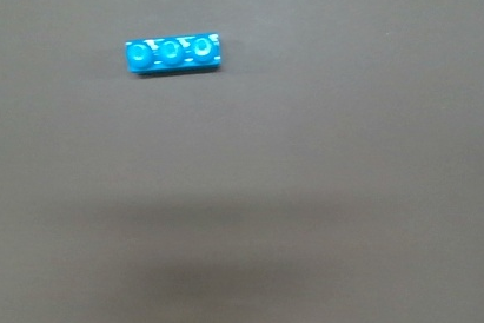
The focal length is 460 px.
Test: the block near x=189, y=52 width greater than 2.3 inches?
[A] No
[B] Yes
=> [A] No
The block near x=189, y=52: how long?
[A] 3.8 inches
[B] 2.2 inches
=> [A] 3.8 inches
From this vantage point, how far off is the block near x=189, y=52?
[A] 8.8 inches
[B] 18.2 inches
=> [B] 18.2 inches
